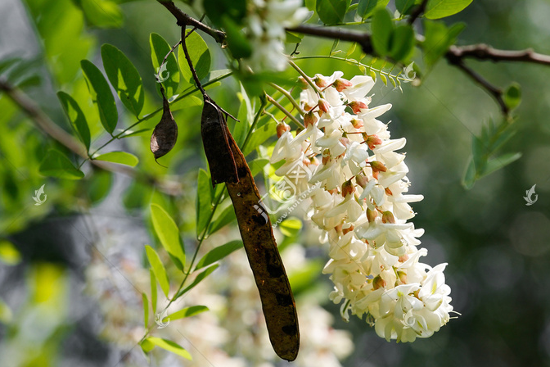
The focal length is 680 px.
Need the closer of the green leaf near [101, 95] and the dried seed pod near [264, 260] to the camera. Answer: The dried seed pod
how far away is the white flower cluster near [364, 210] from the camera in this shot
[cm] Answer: 23.2 cm
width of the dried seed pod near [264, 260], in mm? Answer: 10 mm
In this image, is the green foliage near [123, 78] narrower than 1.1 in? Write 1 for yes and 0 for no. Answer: 1
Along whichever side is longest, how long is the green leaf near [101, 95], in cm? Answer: 3.0 cm
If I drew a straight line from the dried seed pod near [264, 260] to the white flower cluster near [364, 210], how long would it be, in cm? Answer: 3.9 cm
